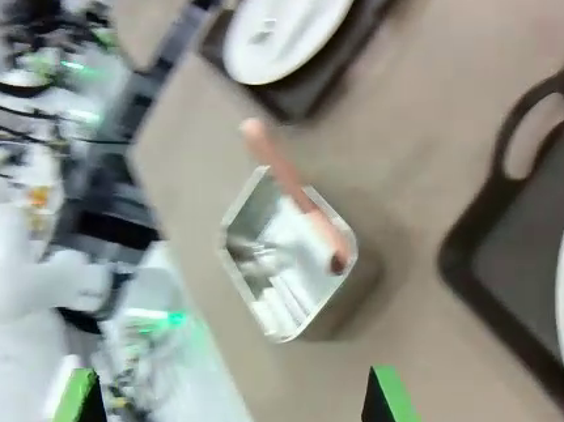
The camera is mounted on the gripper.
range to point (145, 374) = 0.935 metres.
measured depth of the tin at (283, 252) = 0.544 metres.
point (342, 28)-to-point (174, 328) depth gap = 0.326 metres.
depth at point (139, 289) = 0.894 metres.
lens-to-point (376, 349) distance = 0.413 metres.
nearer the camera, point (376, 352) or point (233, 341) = Point (376, 352).
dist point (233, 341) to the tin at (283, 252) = 0.125 metres.
